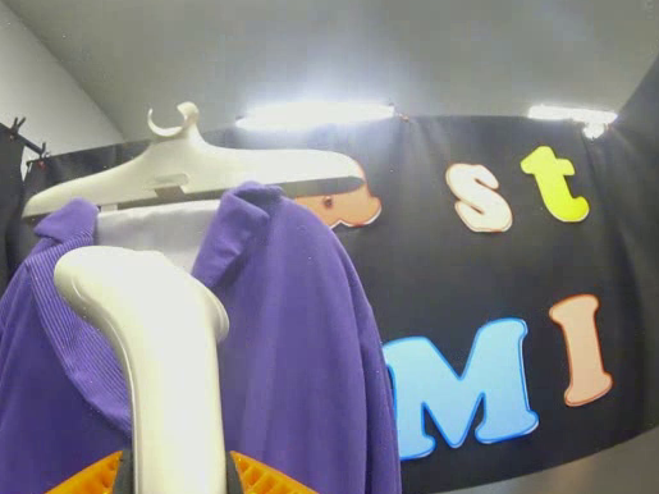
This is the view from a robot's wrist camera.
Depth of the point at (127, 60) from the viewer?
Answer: 86.8in
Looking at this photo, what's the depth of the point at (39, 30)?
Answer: 66.1in
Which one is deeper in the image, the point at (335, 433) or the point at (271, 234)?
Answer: the point at (271, 234)
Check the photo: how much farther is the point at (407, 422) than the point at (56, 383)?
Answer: 21.2in
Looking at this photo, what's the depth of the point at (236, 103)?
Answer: 114.2in
